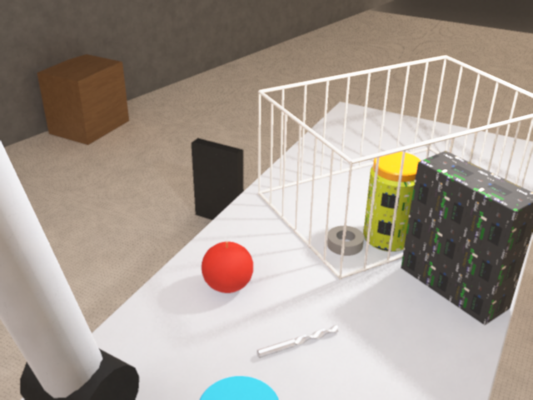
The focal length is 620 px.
Work out how far the box at (467, 234) is from the point at (287, 74). I need it in millimeters. -> 3171 mm
For this image, is the point at (287, 74) less than 2700 mm away from the camera? -> No
Work out how far the point at (470, 57) is from the jar at (389, 201). I need it in millimeters. -> 3592 mm
Is the box at (467, 234) nearer to the point the photo was taken from than the point at (470, 57)? -> Yes
How much distance separates the camera from the jar at (389, 201) (millimeters)? -> 971 mm
Need the closer of the point at (126, 122) and the point at (332, 377) to the camera. -> The point at (332, 377)
